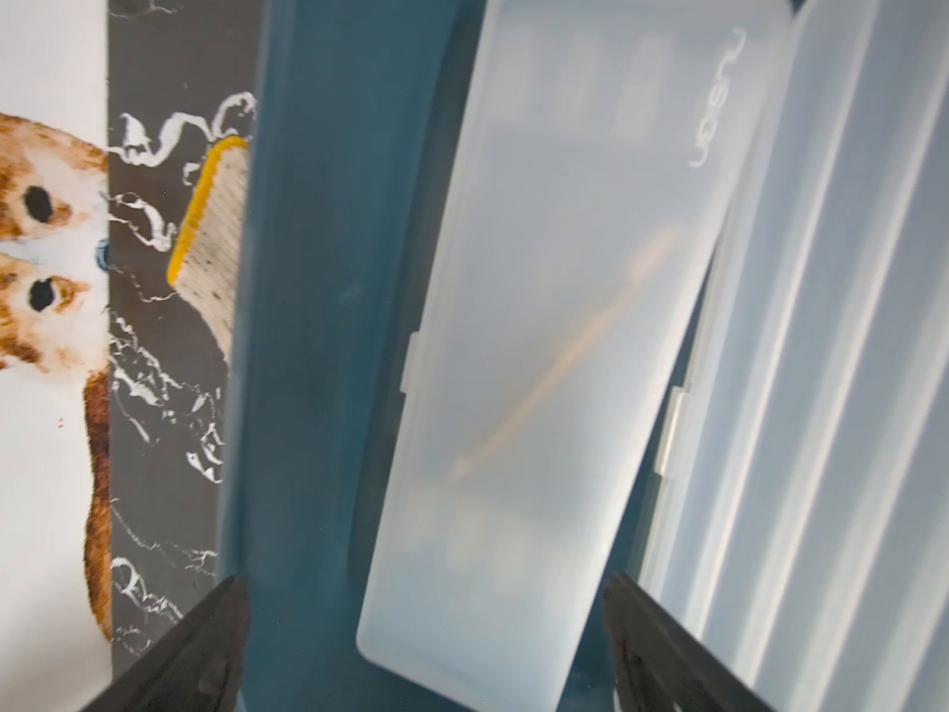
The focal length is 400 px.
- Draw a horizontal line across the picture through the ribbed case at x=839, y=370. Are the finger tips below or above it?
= below
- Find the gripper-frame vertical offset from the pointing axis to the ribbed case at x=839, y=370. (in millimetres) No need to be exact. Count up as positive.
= 42
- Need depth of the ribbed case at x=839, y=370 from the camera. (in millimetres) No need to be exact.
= 97
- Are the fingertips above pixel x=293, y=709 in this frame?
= yes
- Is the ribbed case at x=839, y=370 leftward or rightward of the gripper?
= right
